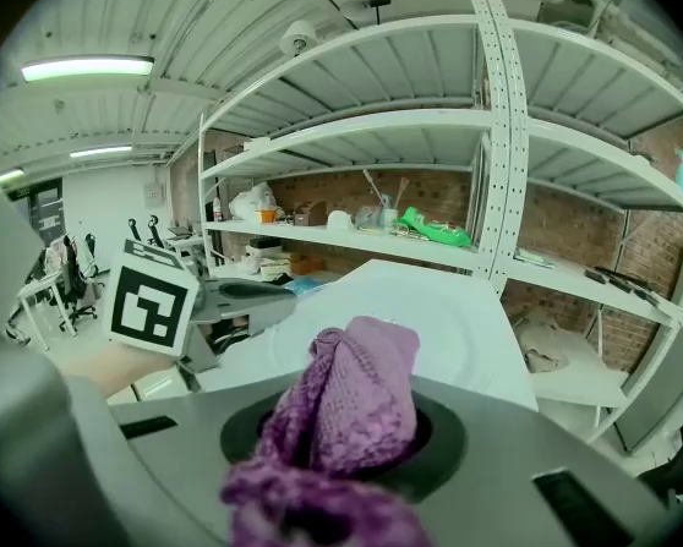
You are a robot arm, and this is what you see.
**Depth reading at the surface at 261,266?
1) 1.22 m
2) 1.92 m**
1

**Figure out the depth difference between the surface at 372,191 and the closer surface at 458,249
1) 0.71 m
2) 0.45 m**
1

**Depth of the surface at 300,121 from the viewer?
1) 0.58 m
2) 1.27 m
3) 2.77 m
4) 6.02 m**
2

**what is distance between the surface at 300,121 and the surface at 333,202
1) 1.48 m
2) 0.76 m
3) 2.89 m**
2

**Give me the depth of the surface at 388,296.
1) 0.29 m
2) 0.60 m
3) 0.14 m**
1

**Estimate the camera's range to the surface at 425,246.
1) 0.80 m
2) 0.55 m**
2

**How far off is the surface at 333,202 from whoever took this picture?
1) 0.69 m
2) 1.42 m**
2

